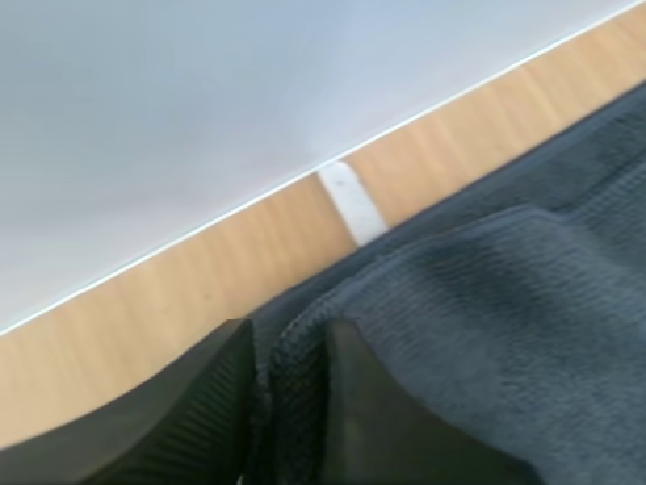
The range offset of pixel x=604, y=11 beyond pixel x=605, y=459 is 2.9 cm.
Seen from the camera, of pixel x=615, y=426 and pixel x=76, y=404 the further one is pixel x=76, y=404.
The estimated depth of pixel x=511, y=229 from the camera is 14.6 cm.
The real-world distance between pixel x=511, y=229 and pixel x=76, y=404 is approximately 14.4 cm.
Measured from the camera, pixel x=152, y=217 is 15.4 cm away.
Relative to the camera, pixel x=528, y=116 sits at a depth of 16.5 cm.
From pixel x=152, y=217 to pixel x=604, y=11 it is 16.3 cm.
